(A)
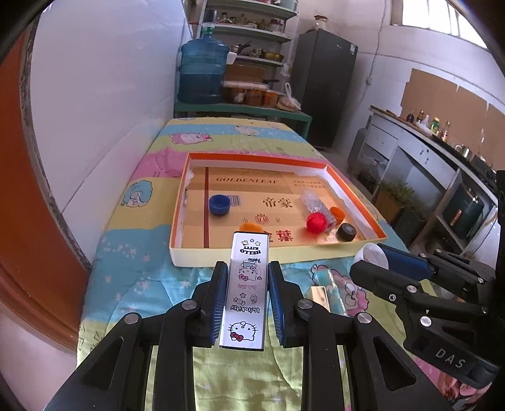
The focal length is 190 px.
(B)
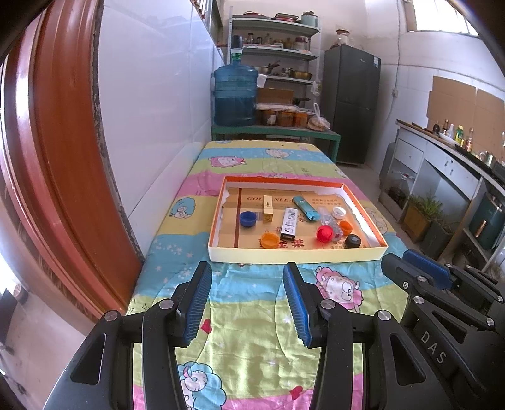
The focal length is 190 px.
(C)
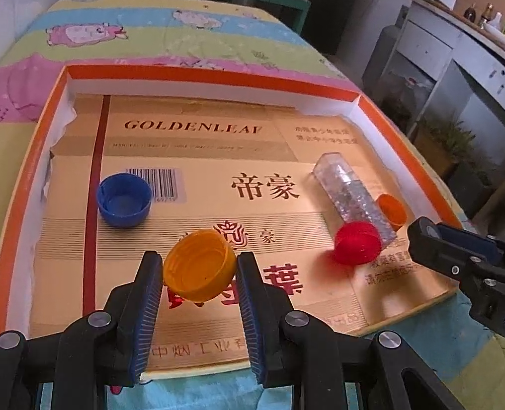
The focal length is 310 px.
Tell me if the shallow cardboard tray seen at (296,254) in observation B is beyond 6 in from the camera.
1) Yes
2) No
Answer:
1) Yes
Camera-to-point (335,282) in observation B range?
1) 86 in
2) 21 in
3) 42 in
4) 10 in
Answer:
4) 10 in
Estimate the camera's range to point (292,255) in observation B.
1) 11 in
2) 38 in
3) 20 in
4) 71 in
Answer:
1) 11 in
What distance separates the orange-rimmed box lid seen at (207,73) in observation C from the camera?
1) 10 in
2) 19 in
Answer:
1) 10 in
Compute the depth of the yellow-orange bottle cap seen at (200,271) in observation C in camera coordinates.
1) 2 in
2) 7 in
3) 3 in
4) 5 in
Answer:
4) 5 in
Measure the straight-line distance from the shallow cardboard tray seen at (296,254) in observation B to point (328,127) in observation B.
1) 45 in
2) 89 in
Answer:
1) 45 in
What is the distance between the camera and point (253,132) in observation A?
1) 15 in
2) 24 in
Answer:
2) 24 in
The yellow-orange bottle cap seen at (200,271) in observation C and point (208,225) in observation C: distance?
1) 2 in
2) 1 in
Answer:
1) 2 in
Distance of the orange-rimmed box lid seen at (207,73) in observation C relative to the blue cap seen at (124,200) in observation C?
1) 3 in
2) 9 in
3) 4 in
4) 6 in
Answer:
4) 6 in
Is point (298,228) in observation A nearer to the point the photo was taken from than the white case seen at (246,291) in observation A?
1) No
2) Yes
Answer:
1) No
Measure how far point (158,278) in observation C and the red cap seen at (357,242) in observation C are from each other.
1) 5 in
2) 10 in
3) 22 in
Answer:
1) 5 in
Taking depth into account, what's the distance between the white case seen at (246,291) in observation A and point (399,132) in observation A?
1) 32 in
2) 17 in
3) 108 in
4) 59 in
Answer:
4) 59 in
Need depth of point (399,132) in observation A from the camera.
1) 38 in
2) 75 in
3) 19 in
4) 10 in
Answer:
1) 38 in
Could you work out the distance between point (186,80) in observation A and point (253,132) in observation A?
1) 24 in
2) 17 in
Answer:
1) 24 in
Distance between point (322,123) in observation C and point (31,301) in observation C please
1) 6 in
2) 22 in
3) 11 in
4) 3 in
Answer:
3) 11 in
